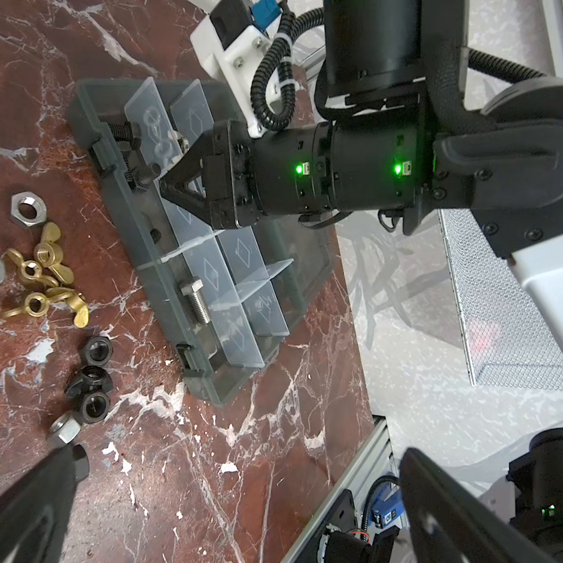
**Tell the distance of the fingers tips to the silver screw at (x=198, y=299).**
About 10.7 inches.

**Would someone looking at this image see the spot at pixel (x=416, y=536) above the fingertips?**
No.

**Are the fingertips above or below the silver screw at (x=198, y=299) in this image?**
Below.

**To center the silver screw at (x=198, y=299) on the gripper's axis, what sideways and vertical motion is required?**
1.7 inches left, 3.4 inches down.

